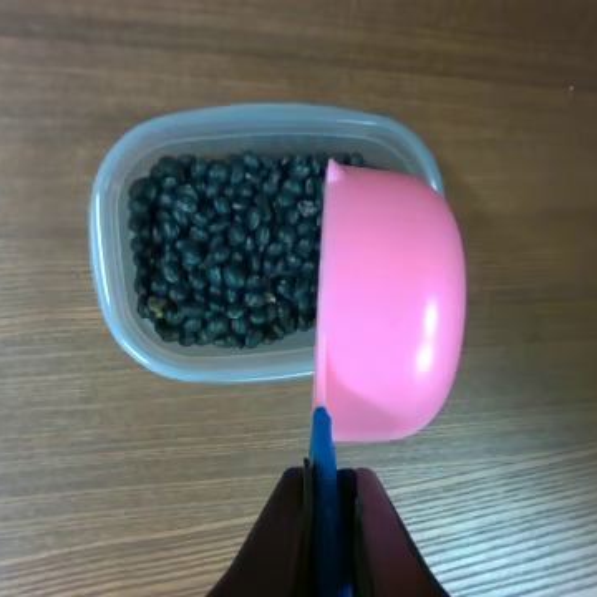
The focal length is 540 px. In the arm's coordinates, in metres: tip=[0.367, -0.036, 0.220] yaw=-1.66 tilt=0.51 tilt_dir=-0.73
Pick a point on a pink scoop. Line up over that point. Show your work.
Pink scoop: pixel (367, 334)
Spot straight below the gripper: (224, 369)
Gap right in the image ~ 0.012 m
Gap up in the image ~ 0.026 m
Image right, in the arm's axes = (cos(yaw), sin(yaw)) = (cos(-1.66), sin(-1.66)) = (-0.089, -0.996)
Image up, in the arm's axes = (-sin(yaw), cos(yaw)) = (0.996, -0.089)
Move = gap right * image right + gap up * image up = 0.012 * (-0.089, -0.996) + 0.026 * (0.996, -0.089) = (0.025, -0.014) m
New position = tip + move = (0.367, -0.036) + (0.025, -0.014) = (0.392, -0.050) m
Distance to move = sqrt(0.025**2 + (-0.014)**2) = 0.029 m
Lined up to begin with (within 0.02 m)? 0.029 >= 0.02, so no
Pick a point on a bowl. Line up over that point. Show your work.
Bowl: pixel (261, 126)
Spot straight below the gripper: (224, 369)
Gap right in the image ~ 0.016 m
Gap up in the image ~ 0.107 m
Image right, in the arm's axes = (cos(yaw), sin(yaw)) = (cos(-1.66), sin(-1.66)) = (-0.089, -0.996)
Image up, in the arm's axes = (-sin(yaw), cos(yaw)) = (0.996, -0.089)
Move = gap right * image right + gap up * image up = 0.016 * (-0.089, -0.996) + 0.107 * (0.996, -0.089) = (0.105, -0.025) m
New position = tip + move = (0.367, -0.036) + (0.105, -0.025) = (0.472, -0.061) m
Distance to move = sqrt(0.105**2 + (-0.025)**2) = 0.108 m
Lined up to begin with (within 0.02 m)? 0.108 >= 0.02, so no
